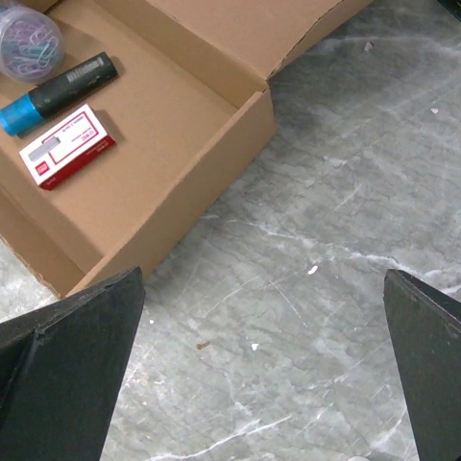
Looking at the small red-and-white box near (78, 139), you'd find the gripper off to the right in this shot.
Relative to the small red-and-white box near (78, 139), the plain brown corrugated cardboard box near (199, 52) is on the right in the image.
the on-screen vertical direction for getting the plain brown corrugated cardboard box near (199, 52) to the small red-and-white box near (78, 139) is down
